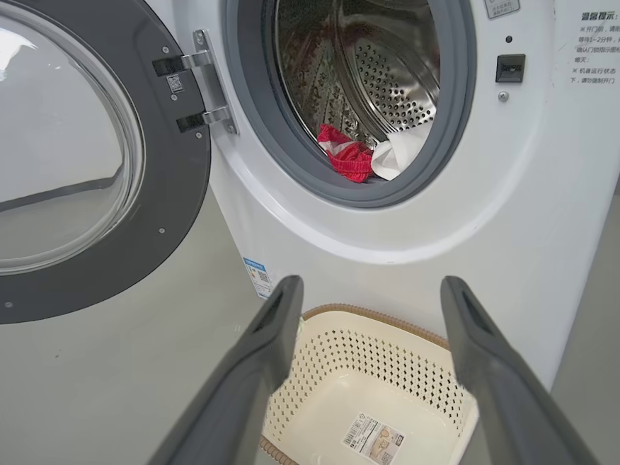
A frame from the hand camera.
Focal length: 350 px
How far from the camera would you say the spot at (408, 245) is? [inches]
18.0 in
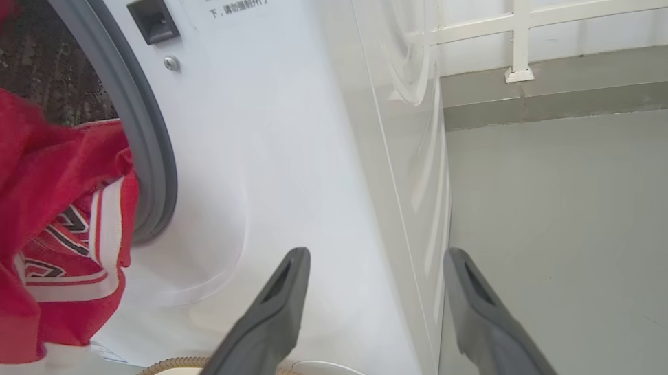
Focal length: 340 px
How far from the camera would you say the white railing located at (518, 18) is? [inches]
37.1 in
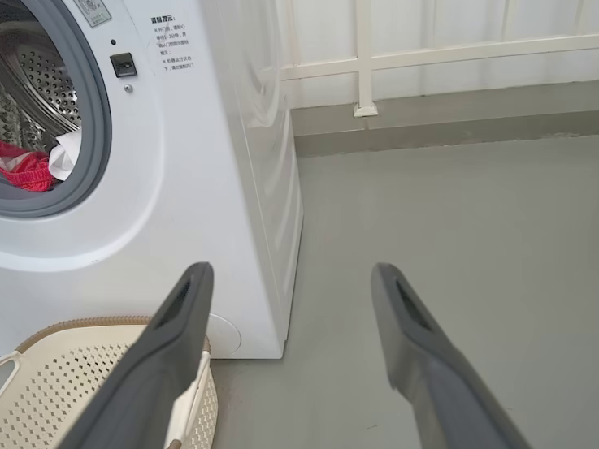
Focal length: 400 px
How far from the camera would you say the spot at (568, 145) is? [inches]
45.9 in
